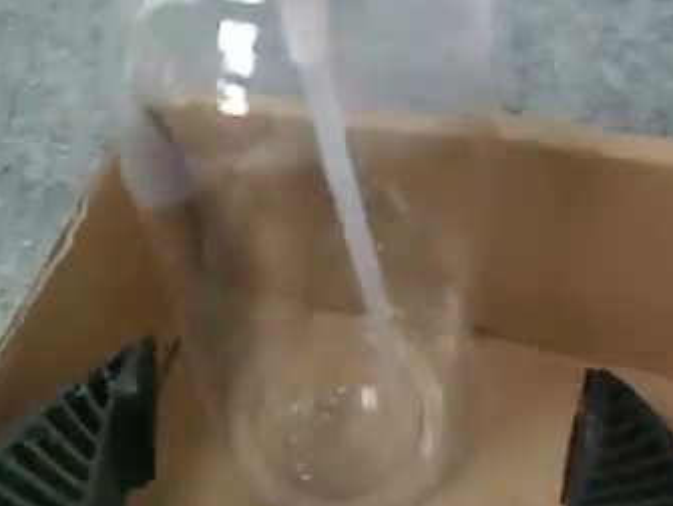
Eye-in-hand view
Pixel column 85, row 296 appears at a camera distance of 16.6 cm.
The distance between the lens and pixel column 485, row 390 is 19.5 cm.
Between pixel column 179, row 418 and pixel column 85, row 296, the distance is 4.0 cm.
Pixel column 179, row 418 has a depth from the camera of 19.2 cm.
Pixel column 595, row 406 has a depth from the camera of 11.4 cm.
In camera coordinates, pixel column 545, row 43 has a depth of 26.6 cm.
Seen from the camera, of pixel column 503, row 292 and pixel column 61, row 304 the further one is pixel column 503, row 292.
